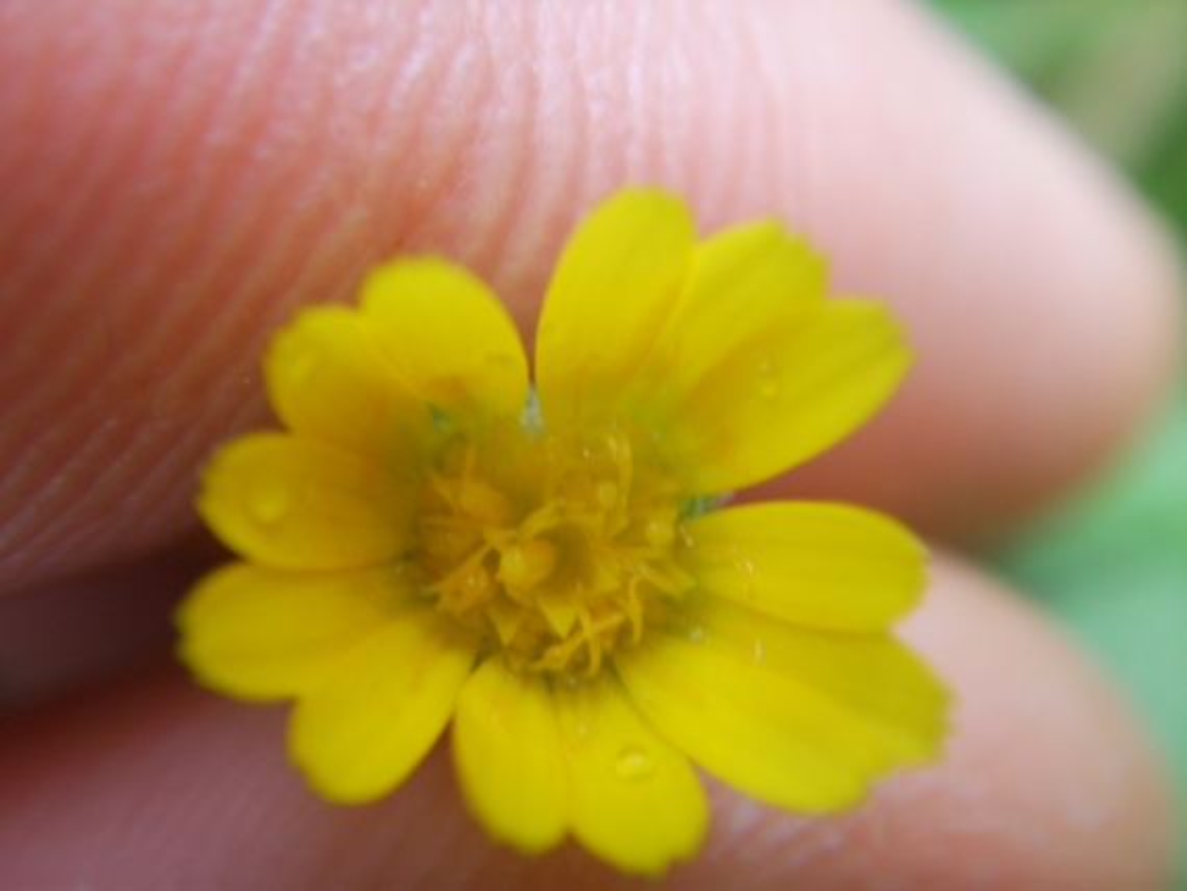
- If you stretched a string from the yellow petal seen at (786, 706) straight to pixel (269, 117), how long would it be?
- 0.5 inches
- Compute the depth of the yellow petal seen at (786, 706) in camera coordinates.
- 1.2 inches
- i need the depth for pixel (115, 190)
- 1.2 inches
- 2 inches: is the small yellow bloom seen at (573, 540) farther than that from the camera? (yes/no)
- no
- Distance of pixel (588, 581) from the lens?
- 1.2 inches
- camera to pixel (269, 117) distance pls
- 1.2 inches
